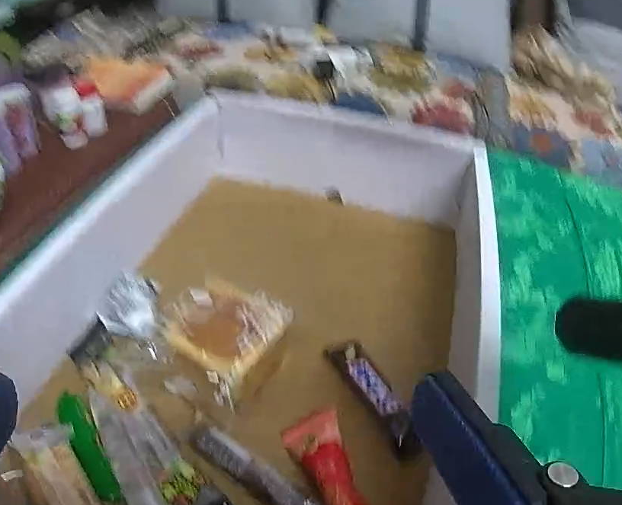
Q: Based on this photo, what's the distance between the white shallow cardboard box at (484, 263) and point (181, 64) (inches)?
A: 39.4 in
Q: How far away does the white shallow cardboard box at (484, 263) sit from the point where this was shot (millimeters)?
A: 337 mm
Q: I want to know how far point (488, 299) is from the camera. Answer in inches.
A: 12.2 in
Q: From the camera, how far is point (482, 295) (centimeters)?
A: 31.3 cm
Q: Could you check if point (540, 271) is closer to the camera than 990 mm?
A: Yes
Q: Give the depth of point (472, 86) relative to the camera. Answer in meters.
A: 1.101 m
